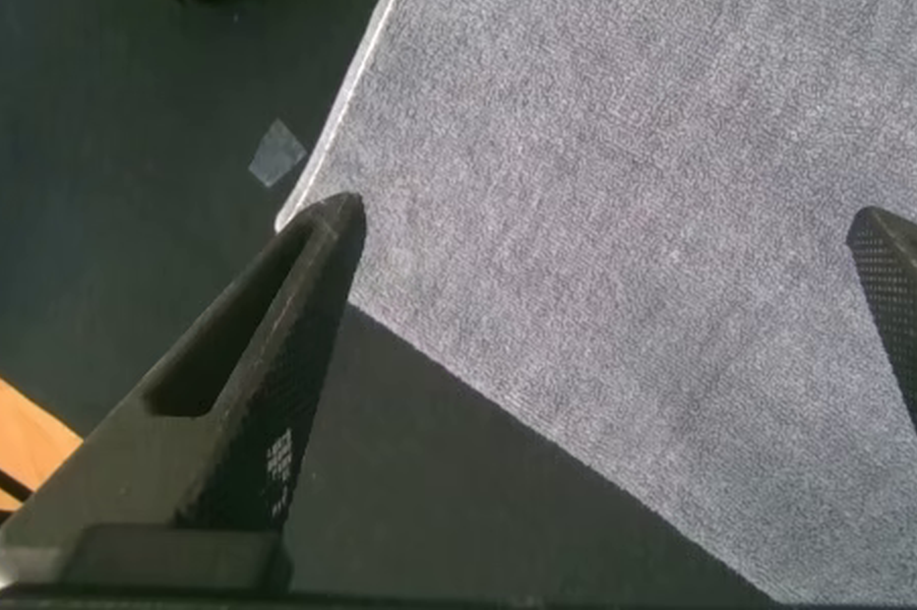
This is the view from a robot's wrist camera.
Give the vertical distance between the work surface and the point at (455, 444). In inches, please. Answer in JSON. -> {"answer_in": 0.0}
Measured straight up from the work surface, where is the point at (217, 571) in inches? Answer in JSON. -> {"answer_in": 7.4}
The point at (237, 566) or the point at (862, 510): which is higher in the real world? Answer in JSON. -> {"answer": "point at (237, 566)"}
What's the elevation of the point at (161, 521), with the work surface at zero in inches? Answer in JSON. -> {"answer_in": 7.4}
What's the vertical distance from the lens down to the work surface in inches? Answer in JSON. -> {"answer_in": 9.0}
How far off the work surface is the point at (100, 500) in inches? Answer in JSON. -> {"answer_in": 7.4}
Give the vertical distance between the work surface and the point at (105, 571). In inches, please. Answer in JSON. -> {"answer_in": 7.6}
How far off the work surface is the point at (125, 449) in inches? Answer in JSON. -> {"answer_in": 7.2}
